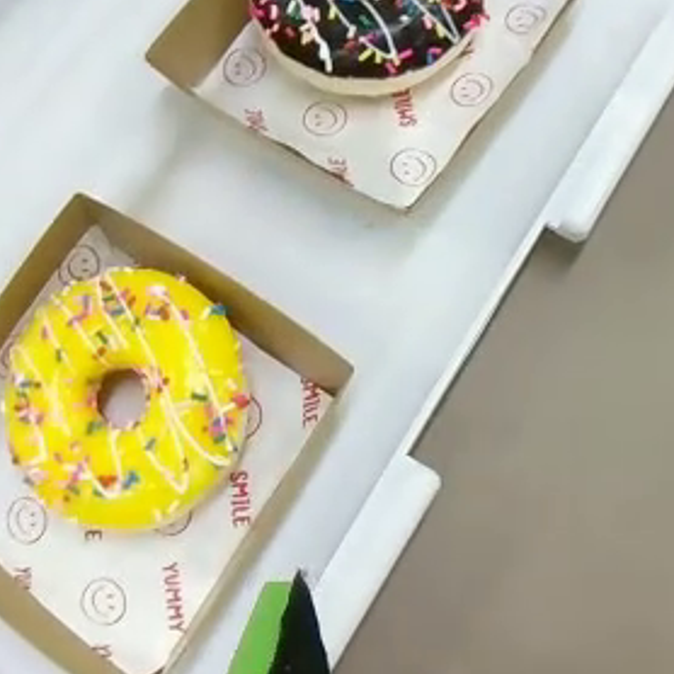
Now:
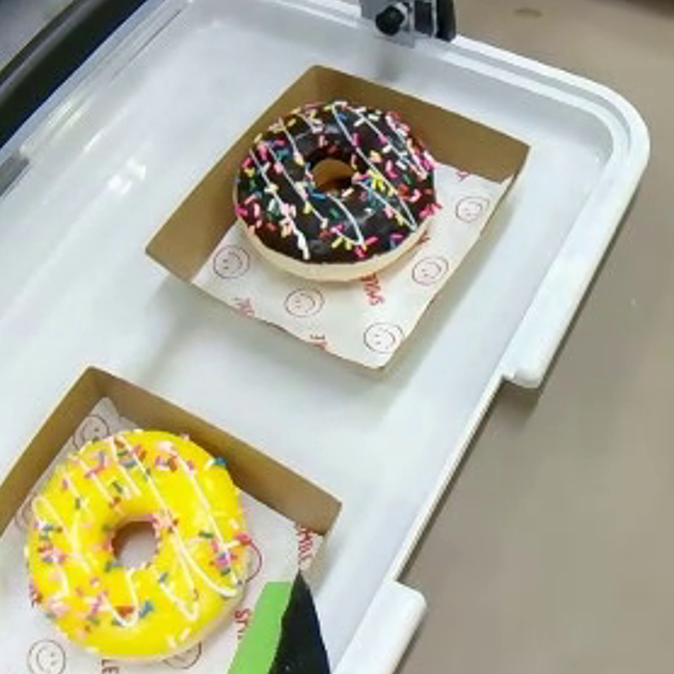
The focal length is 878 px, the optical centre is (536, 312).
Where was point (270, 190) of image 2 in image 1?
out of view
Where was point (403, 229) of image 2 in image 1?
[443, 41]
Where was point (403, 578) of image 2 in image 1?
[415, 451]
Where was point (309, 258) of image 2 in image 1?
[331, 70]
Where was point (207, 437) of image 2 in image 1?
[206, 279]
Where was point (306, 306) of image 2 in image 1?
[327, 123]
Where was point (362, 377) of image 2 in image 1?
[385, 211]
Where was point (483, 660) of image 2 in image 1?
[497, 544]
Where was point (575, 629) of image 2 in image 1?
[600, 516]
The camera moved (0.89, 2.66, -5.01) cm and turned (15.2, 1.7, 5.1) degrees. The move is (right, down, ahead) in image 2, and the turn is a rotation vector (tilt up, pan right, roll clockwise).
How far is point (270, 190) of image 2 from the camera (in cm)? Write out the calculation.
In image 1: out of view, so can't triangulate
Estimated depth ≈ 38.5 cm
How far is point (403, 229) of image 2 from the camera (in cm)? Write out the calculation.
In image 1: (443, 41)
Lens distortion: too large to triangulate
Estimated depth ≈ 39.3 cm
